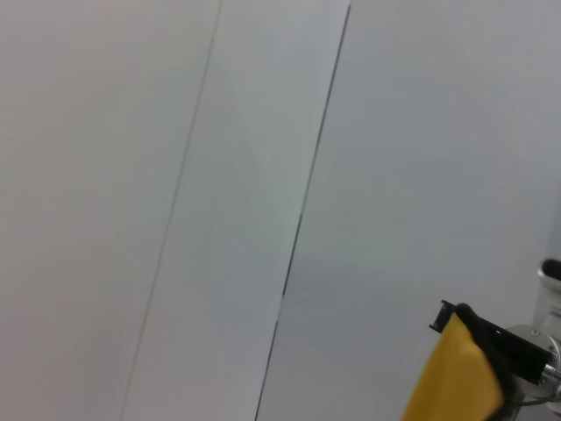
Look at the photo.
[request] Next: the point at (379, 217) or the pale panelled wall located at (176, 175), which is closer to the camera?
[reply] pale panelled wall located at (176, 175)
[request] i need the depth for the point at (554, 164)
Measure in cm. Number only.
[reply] 83
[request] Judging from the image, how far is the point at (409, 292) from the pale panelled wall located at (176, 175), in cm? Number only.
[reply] 47
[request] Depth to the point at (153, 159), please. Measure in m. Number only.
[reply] 0.52
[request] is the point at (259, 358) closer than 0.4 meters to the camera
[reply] no
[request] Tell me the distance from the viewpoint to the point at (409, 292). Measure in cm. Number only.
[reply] 86
